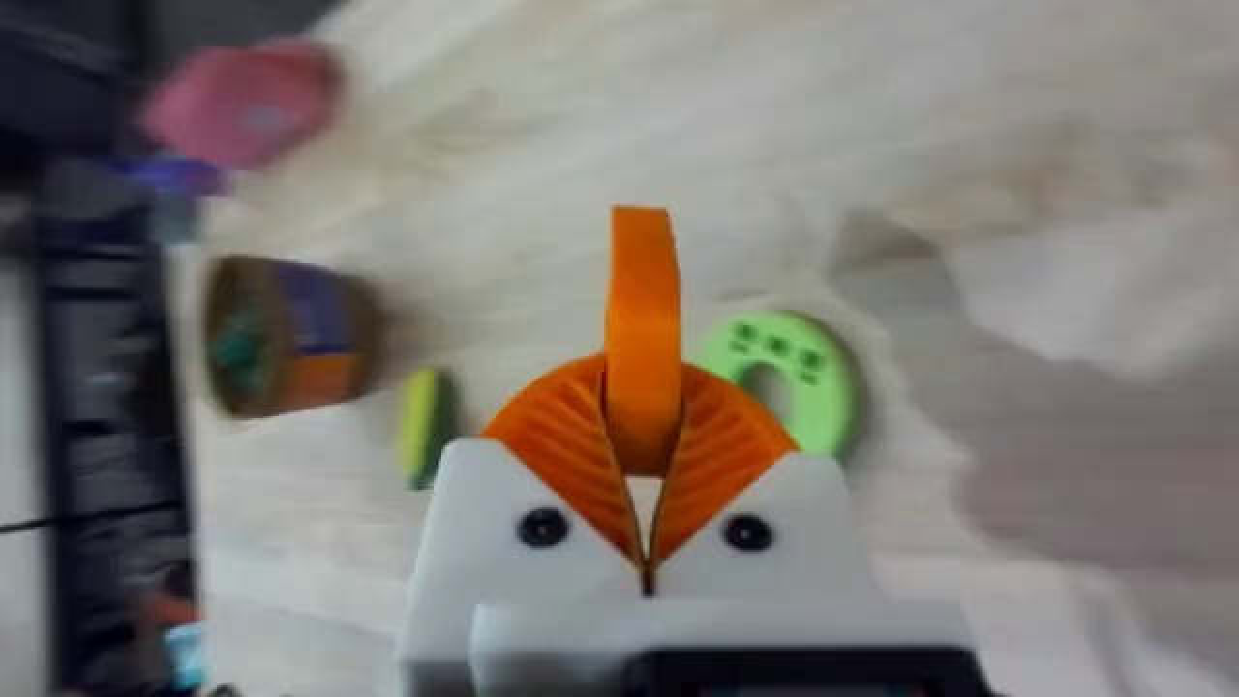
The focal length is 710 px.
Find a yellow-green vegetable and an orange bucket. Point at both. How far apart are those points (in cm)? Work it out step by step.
Yellow-green vegetable: pixel (421, 426), depth ≈ 53.3 cm
Orange bucket: pixel (281, 335), depth ≈ 54.4 cm
Offset in the image plane ≈ 13.0 cm
Depth offset = 54.4 - 53.3 = 1.1 cm
Distance = √(offset in the image plane² + depth offset²) = √(13.0² + 1.1²) = 13.0 cm
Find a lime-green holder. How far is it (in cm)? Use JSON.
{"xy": [790, 372], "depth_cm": 35.2}
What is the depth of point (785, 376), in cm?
37.4
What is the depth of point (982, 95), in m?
0.317
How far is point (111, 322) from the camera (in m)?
2.639
